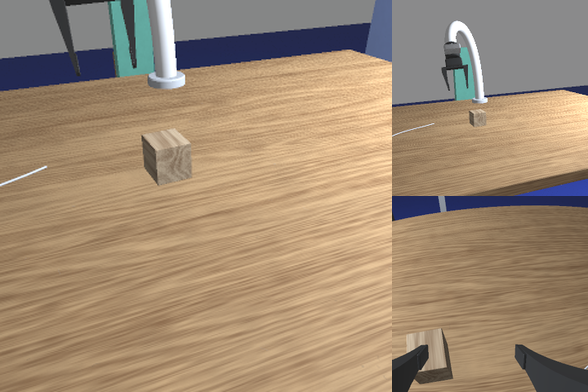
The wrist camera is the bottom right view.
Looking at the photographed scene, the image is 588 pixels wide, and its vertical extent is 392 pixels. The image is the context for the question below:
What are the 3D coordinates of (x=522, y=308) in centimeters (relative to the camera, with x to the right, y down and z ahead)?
(5.9, 2.5, 35.9)

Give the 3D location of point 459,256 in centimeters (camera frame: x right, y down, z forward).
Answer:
(-6.7, -8.4, 44.7)

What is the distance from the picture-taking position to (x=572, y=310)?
0.36 m

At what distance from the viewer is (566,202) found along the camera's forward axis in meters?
2.39

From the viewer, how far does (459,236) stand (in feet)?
1.65

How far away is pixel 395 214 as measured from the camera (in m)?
2.15

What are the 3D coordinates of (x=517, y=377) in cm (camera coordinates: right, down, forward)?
(4.2, 12.3, 27.8)

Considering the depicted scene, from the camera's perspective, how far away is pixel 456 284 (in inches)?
15.45

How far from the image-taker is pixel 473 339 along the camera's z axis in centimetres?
31.8

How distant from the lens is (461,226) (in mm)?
534

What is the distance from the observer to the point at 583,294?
384 millimetres

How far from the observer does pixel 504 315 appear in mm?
349
